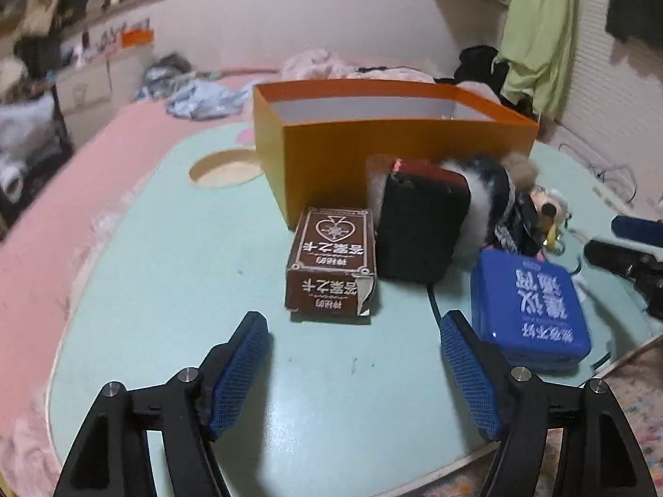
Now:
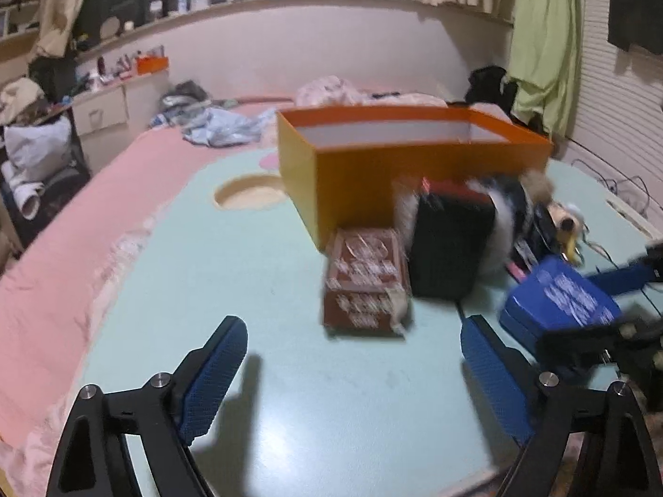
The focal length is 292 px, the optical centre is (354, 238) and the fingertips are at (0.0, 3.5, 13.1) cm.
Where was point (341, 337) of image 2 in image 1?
[304, 319]
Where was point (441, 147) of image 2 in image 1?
[422, 125]
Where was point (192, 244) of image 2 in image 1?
[164, 223]
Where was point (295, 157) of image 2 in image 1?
[267, 133]
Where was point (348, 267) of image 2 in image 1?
[314, 247]
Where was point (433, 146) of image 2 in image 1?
[413, 123]
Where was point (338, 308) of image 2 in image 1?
[302, 290]
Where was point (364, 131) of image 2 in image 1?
[344, 106]
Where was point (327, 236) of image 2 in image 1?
[297, 215]
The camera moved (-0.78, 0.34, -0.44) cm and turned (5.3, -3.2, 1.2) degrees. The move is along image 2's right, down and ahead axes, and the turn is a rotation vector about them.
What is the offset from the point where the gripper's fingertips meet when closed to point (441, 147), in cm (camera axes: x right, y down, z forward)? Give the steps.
In image 1: (422, 125)
Lens distortion: small
With the camera's turn undone = (422, 125) rotated by (-5.3, 3.2, -1.2) degrees = (435, 152)
Parallax in x = 435 - 441 = -6 px, too small to triangulate
Estimated depth ≈ 17.3 cm
Right of the camera ≈ 5.5 cm
Down from the camera ≈ -5.7 cm
From the fingertips = (right, down, depth) - fingertips = (5.5, -5.7, 17.3) - (0.0, 3.5, 13.1) = (5.5, -9.2, 4.2) cm
Between the fingers? no
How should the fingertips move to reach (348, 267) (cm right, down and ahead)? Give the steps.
In image 1: (314, 247)
Lens distortion: small
With the camera's turn undone = (314, 247) rotated by (-5.3, 3.2, -1.2) degrees = (331, 275)
Parallax in x = 331 - 348 = -17 px
Pixels from centre = 331 - 354 = -23 px
Depth = (focal length × move right - pixels from centre × move ahead) / parallax = (292 × (-0.78) - (-23) × (-0.44)) / (-17) = (-227.76 - 10.12) / (-17) = -237.88 / (-17) = 14.0 cm
Right of the camera = (x - centre x) × depth / focal length = (348 - 354) × 14.0 / 292 = -0.3 cm
Down from the camera = (y - centre y) × depth / focal length = (267 - 238) × 14.0 / 292 = 1.4 cm
From the fingertips = (right, down, depth) - fingertips = (-0.3, 1.4, 14.0) - (0.0, 3.5, 13.1) = (-0.3, -2.1, 0.9) cm
Between the fingers? maybe
